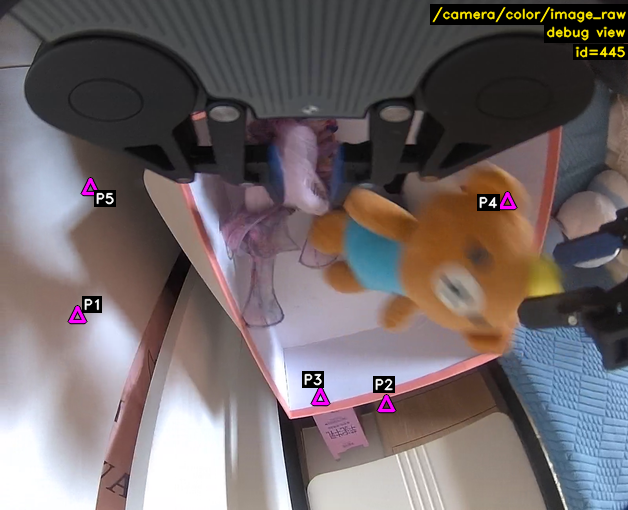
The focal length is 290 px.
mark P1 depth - 193 mm
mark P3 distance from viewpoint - 326 mm
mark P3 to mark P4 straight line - 292 mm
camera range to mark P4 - 137 mm
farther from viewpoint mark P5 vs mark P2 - mark P2
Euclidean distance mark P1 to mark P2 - 814 mm
